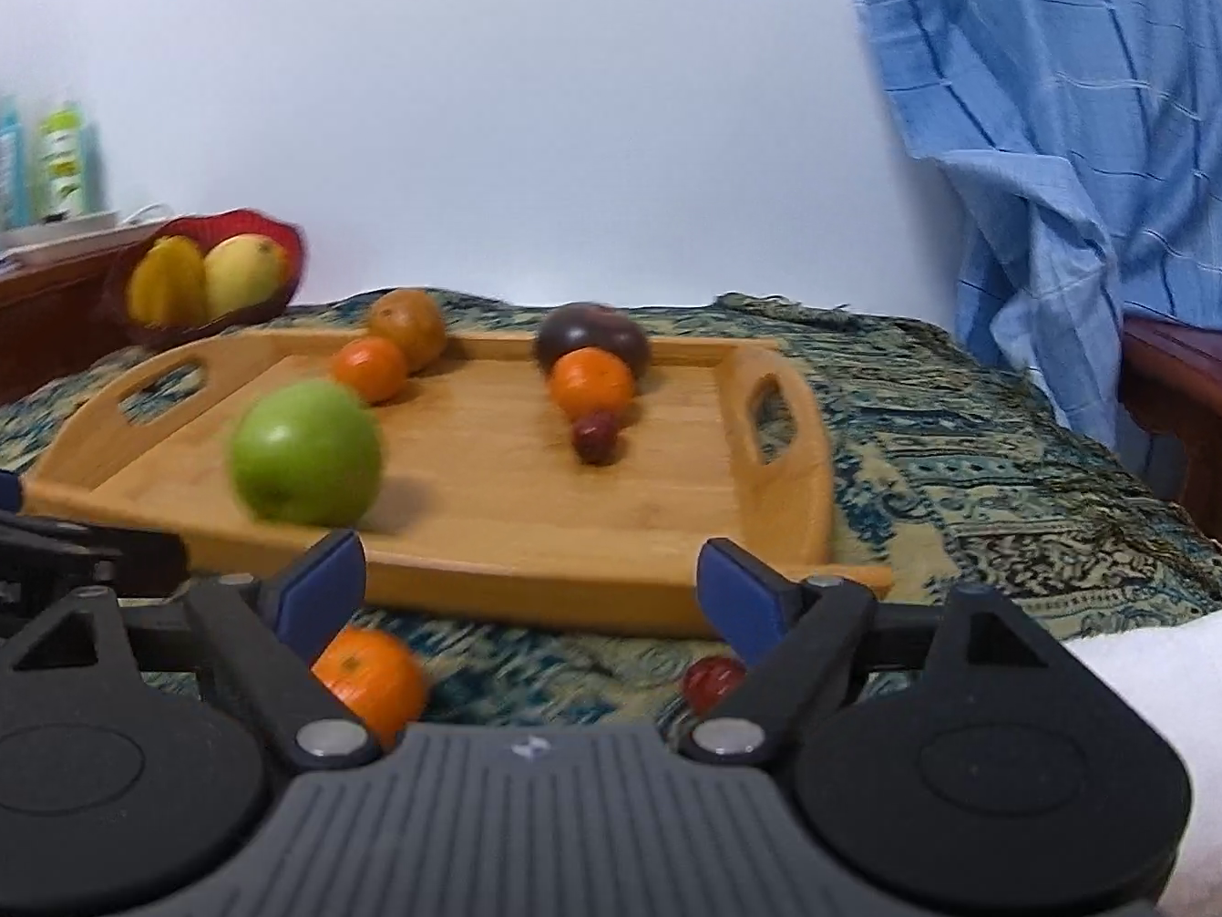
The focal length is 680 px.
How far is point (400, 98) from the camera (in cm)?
76.5
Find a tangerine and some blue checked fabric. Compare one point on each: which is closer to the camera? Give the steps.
Tangerine: at (589, 379), depth ≈ 33.1 cm
Blue checked fabric: at (1060, 42), depth ≈ 48.3 cm
Depths: 33.1 < 48.3
Closer: tangerine
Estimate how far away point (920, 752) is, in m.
0.049
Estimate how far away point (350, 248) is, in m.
0.828
